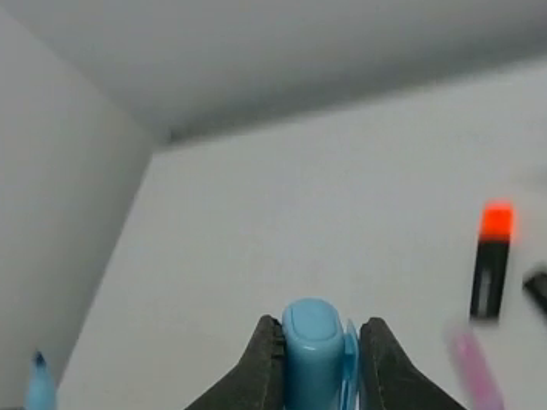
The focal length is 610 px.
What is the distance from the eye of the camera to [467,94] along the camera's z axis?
24.45 inches

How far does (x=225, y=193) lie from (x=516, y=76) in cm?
36.9

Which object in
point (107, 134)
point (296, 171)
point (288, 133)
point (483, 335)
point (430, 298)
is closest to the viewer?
point (483, 335)

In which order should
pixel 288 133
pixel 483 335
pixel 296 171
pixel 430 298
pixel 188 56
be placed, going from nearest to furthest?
pixel 483 335 → pixel 430 298 → pixel 296 171 → pixel 288 133 → pixel 188 56

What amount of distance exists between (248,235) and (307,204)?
0.080m

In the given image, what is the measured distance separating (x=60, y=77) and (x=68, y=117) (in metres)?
0.059

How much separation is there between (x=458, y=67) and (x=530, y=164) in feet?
0.647

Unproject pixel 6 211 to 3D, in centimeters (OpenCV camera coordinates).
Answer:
(-35.3, 1.0, 84.2)

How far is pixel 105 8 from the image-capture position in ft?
2.674

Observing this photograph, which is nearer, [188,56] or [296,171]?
[296,171]

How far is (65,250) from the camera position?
0.902 metres

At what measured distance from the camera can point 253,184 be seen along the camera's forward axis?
0.747 m

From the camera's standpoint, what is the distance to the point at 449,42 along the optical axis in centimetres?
69.3

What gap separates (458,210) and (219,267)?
0.934ft

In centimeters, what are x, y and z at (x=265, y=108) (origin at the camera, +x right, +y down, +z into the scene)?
(-0.9, -13.6, 87.4)

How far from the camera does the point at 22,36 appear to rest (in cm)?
89.0

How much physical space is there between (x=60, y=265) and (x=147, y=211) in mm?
159

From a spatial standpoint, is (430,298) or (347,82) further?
(347,82)

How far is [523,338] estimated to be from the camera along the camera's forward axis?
1.464 ft

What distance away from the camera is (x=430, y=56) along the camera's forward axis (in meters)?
0.716

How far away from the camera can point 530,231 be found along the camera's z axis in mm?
492

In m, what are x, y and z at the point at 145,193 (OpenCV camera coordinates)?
(-0.178, -0.015, 0.878)

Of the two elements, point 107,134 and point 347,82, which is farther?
point 107,134
